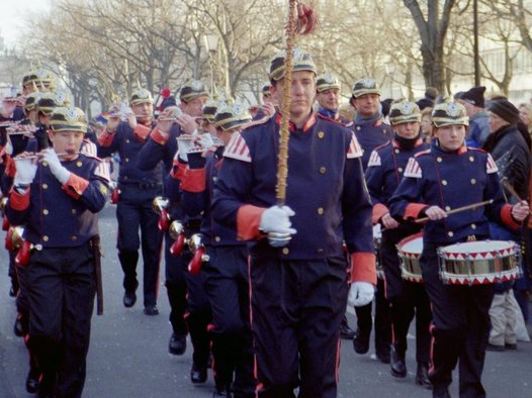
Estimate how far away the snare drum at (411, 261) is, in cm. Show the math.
Opposite edges: (413, 234), (413, 282)
Real size ≈ 36.1 cm
Size in the image = 282 - 234 = 48 px
Focal length ≈ 1120 px
Distance from the camera = focal length * real size / size in the image = 1120 * 36.1 / 48 = 842.3 cm
